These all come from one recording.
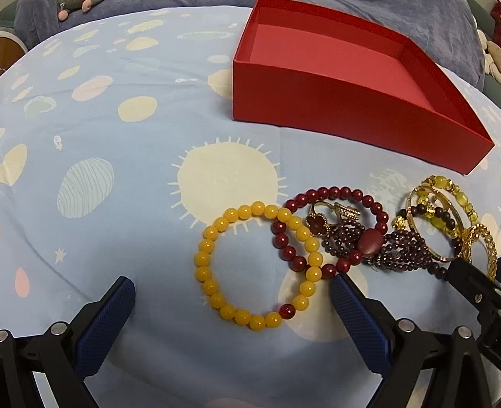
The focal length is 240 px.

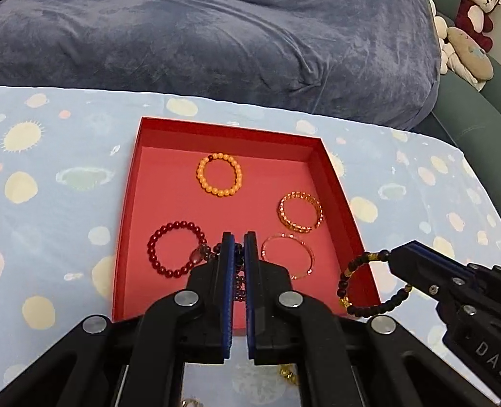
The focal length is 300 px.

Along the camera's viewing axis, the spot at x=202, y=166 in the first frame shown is 147 mm out.
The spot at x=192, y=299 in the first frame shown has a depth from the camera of 108 mm.
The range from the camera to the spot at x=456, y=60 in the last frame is 1347 mm.
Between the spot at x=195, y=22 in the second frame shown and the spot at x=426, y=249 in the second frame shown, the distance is 866 mm.
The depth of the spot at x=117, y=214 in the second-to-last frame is 126 mm.
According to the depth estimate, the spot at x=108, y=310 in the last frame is 241 mm from the camera.
